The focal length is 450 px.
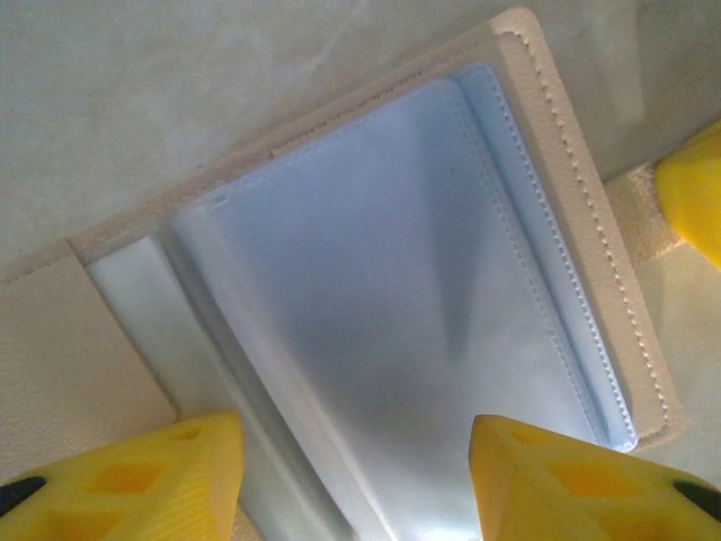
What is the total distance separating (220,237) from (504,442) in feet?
0.22

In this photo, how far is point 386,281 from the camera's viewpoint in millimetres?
100

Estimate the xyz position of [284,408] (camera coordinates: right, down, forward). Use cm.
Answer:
(-1.6, 3.1, 10.2)

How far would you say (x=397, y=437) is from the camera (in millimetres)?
106

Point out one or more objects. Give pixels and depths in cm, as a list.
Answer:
- tan card holder [586,224]: 10.2 cm

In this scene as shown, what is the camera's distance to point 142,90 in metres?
0.09

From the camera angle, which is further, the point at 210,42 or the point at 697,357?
the point at 697,357

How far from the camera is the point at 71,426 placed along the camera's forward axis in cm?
9.8

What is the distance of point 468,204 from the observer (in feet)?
0.32

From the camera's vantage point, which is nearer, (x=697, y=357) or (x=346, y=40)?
(x=346, y=40)

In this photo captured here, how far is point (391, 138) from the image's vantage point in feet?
0.31

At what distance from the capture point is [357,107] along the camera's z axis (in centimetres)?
9.3

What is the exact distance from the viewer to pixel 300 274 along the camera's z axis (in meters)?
0.10

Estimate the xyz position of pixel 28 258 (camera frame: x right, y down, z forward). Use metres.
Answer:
(-0.068, -0.003, 0.091)

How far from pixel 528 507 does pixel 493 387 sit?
1.69 inches

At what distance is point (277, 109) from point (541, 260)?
6.8cm

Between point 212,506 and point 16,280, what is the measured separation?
0.205ft
